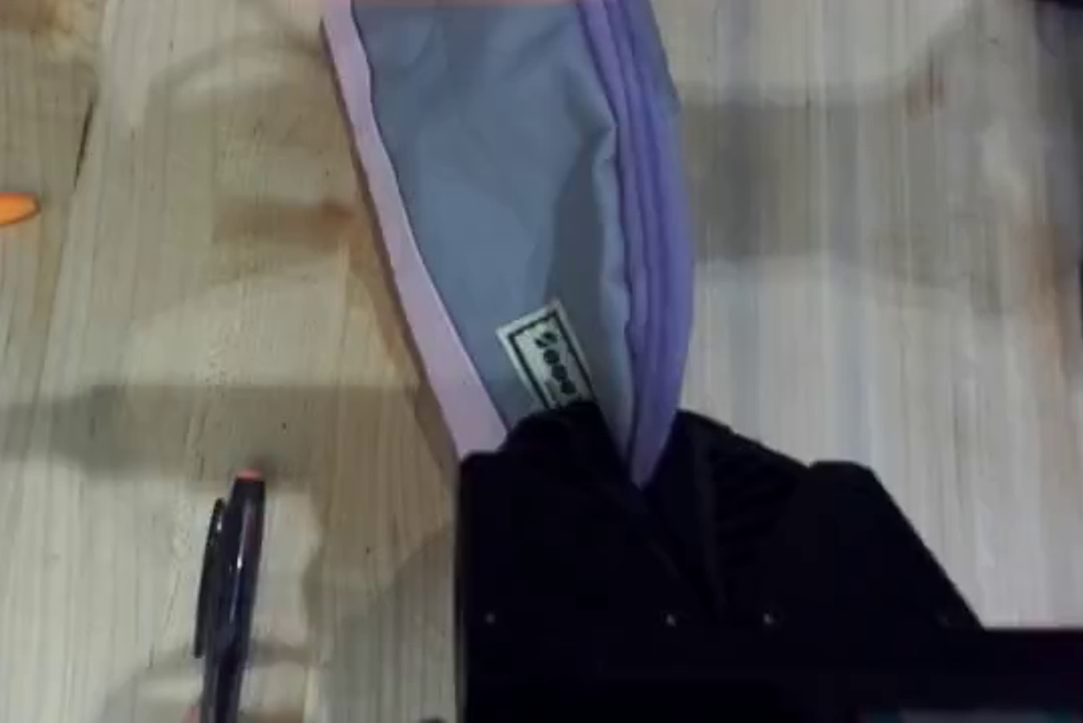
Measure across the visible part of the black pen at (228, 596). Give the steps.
Physical size ~ 1.6 cm
Opposite edges: (200, 593), (254, 599)
Apparent size = sqrt((254 - 200)**2 + (599 - 593)**2) = 54 px
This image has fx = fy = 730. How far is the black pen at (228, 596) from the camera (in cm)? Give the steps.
Distance = focal length * physical size / apparent size = 730 * 1.6 / 54 = 21.6 cm
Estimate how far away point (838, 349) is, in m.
0.290
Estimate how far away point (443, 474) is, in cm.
24.9
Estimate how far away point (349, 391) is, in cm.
24.7
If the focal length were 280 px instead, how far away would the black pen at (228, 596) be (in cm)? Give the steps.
Distance = focal length * physical size / apparent size = 280 * 1.6 / 54 = 8.3 cm
